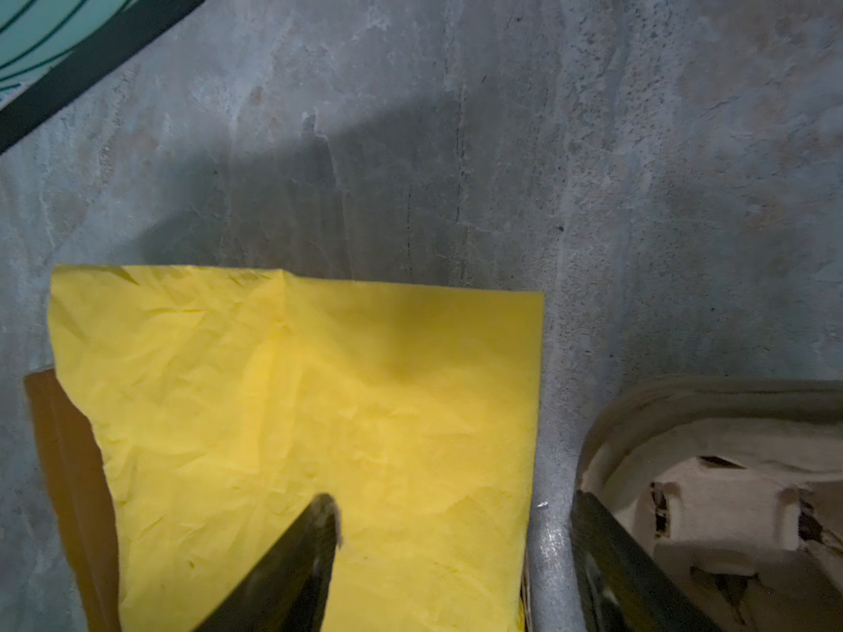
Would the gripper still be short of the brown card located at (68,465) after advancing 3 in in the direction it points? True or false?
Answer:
False.
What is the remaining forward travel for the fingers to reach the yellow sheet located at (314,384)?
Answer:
4.4 cm.
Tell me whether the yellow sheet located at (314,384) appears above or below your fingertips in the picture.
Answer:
Above.
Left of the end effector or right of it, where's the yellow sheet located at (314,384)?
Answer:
Left.
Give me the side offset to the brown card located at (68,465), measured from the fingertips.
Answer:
18.1 cm left.
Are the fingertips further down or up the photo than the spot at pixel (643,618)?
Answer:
Up.
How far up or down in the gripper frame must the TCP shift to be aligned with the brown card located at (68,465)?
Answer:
4.8 cm down.
